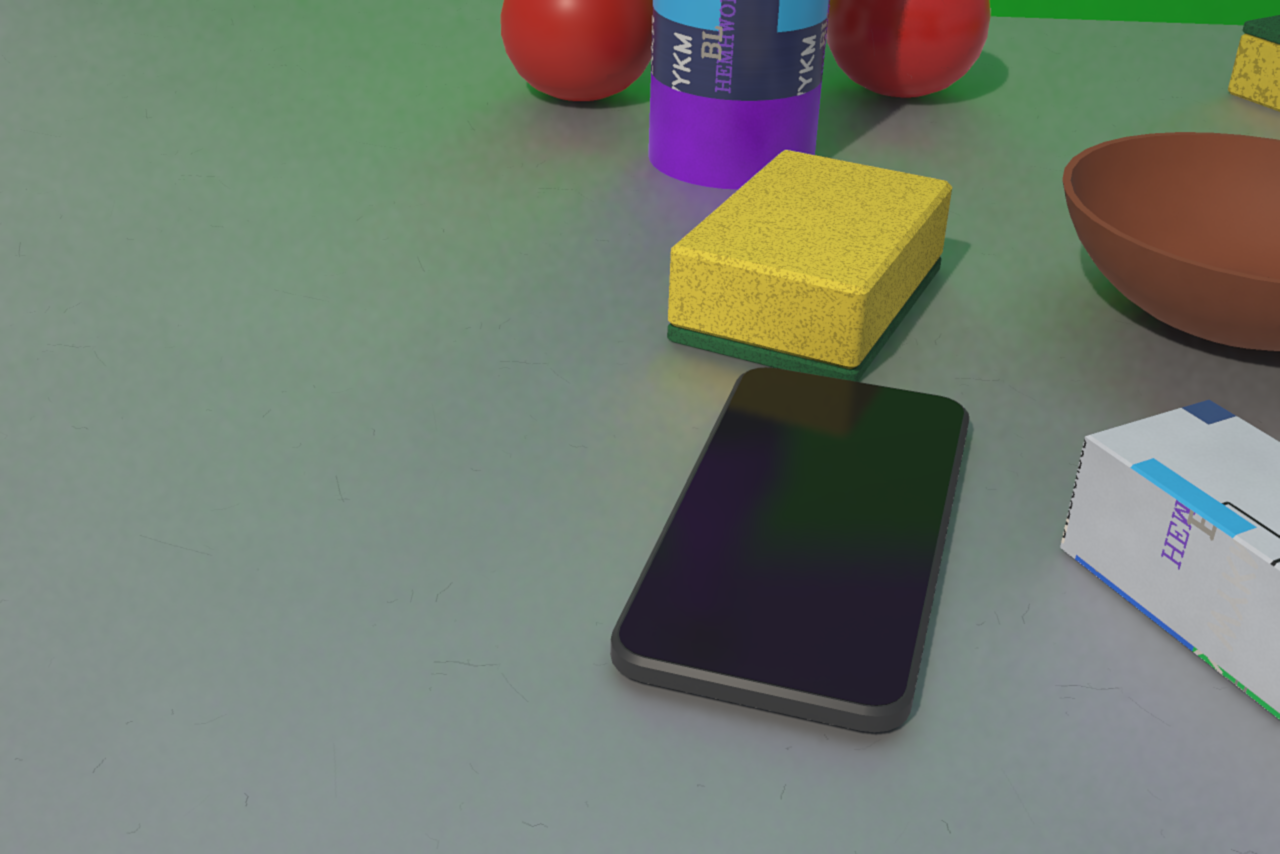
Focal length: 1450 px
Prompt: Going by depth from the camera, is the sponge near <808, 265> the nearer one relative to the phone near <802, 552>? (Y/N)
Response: N

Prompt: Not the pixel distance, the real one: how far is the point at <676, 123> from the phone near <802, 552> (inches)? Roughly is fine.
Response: 11

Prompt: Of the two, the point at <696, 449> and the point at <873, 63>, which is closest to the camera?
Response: point at <696, 449>

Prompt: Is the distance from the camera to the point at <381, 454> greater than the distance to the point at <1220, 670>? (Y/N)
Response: Y

